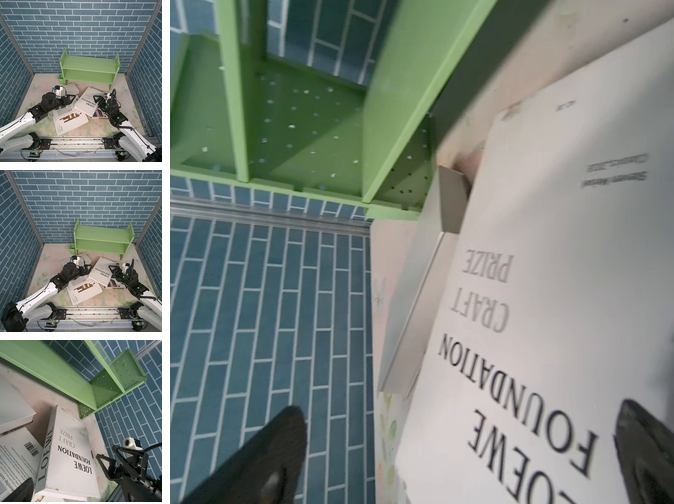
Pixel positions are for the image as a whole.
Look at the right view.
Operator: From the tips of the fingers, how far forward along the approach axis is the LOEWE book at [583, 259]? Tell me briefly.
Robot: 66 mm forward.
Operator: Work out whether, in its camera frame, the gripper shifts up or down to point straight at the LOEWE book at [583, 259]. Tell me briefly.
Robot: Up, in the image.
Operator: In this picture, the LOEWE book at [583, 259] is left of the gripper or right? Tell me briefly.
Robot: I'd say right.
